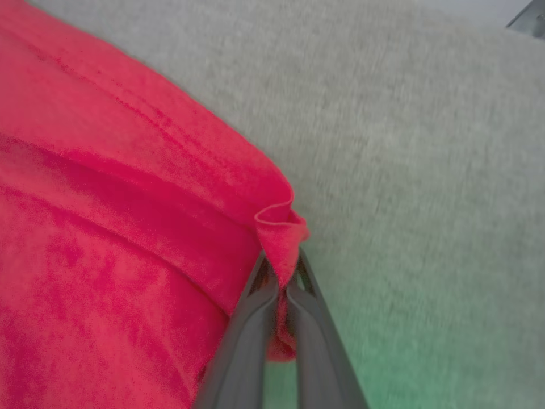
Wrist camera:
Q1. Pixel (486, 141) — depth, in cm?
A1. Around 11.4 centimetres

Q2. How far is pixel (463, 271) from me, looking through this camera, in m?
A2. Around 0.110 metres

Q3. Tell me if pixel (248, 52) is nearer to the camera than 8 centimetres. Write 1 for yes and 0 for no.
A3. 0

